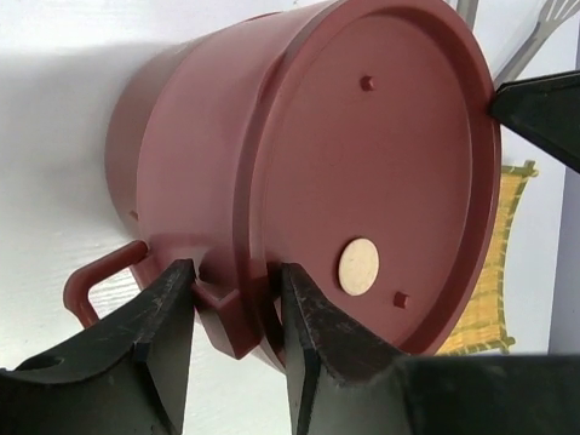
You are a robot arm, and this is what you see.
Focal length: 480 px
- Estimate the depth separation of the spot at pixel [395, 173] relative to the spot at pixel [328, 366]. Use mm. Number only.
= 110
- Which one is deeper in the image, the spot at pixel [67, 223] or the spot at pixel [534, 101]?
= spot at pixel [67, 223]
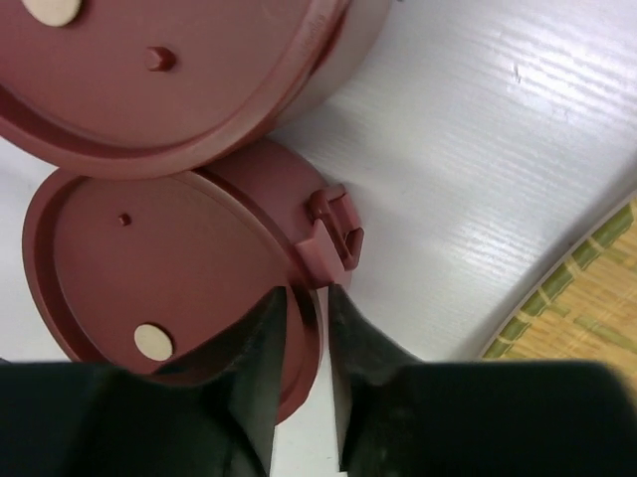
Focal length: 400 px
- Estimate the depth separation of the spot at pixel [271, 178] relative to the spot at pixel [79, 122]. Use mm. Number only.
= 36
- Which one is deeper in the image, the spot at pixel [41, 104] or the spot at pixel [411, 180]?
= spot at pixel [411, 180]
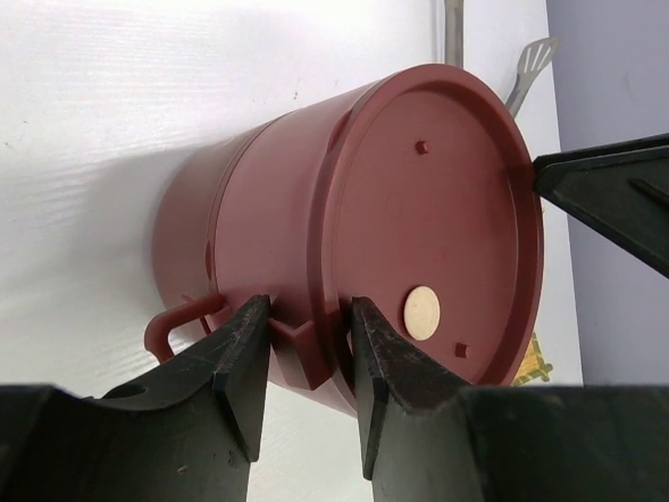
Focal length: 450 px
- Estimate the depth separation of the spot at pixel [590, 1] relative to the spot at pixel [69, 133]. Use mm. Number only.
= 366
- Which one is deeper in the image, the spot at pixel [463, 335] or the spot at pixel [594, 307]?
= spot at pixel [594, 307]
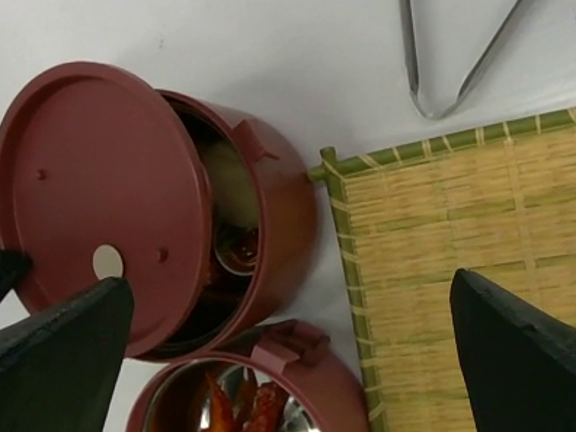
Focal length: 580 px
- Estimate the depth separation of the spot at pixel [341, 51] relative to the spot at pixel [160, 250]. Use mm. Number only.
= 75
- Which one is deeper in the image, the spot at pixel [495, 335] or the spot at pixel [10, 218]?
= spot at pixel [10, 218]
